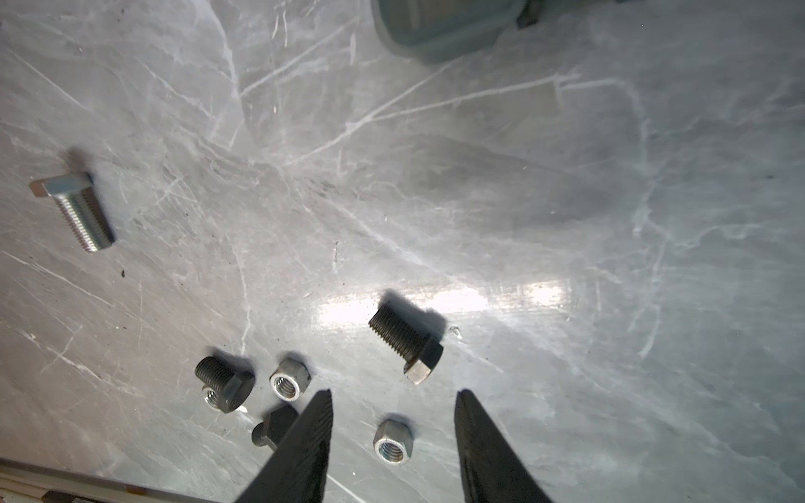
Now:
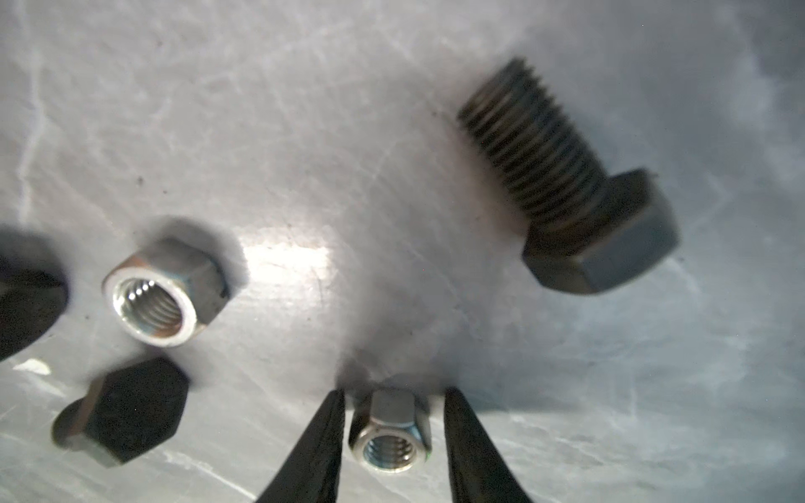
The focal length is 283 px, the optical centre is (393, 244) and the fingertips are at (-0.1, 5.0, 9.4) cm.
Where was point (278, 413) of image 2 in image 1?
[337, 432]
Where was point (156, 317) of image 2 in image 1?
[286, 390]
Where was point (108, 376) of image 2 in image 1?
[271, 414]
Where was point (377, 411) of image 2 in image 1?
[387, 432]
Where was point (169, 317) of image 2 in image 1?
[291, 389]
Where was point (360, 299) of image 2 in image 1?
[359, 378]
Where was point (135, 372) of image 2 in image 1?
[280, 412]
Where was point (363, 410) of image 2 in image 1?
[380, 432]
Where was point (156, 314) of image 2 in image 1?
[287, 388]
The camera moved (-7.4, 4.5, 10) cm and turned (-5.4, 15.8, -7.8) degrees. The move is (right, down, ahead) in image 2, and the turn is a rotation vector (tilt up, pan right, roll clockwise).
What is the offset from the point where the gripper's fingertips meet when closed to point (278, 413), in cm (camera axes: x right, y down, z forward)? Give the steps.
In image 1: (337, 432)
Lens distortion: small, but non-square pixels can throw off triangulation
Depth ~ 10.1 cm
Right of the camera ~ -4.1 cm
Down from the camera ~ 5.7 cm
Offset = (right, down, depth) - fingertips = (-4.1, 5.7, 10.1) - (-0.1, 5.0, 9.4) = (-4.0, 0.7, 0.7) cm
Is that point where the fingertips would close? maybe
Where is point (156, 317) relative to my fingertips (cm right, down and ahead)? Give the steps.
In image 1: (286, 390)
Lens distortion: small, but non-square pixels can throw off triangulation
Depth ~ 7.5 cm
Right of the camera = (x - centre x) * depth / focal length = (156 - 393) * 7.5 / 283 = -6.3 cm
Down from the camera = (y - centre y) * depth / focal length = (317 - 244) * 7.5 / 283 = 1.9 cm
Offset = (right, down, depth) - fingertips = (-6.3, 1.9, 7.5) - (-0.1, 5.0, 9.4) = (-6.2, -3.1, -1.9) cm
Is that point where the fingertips would close? no
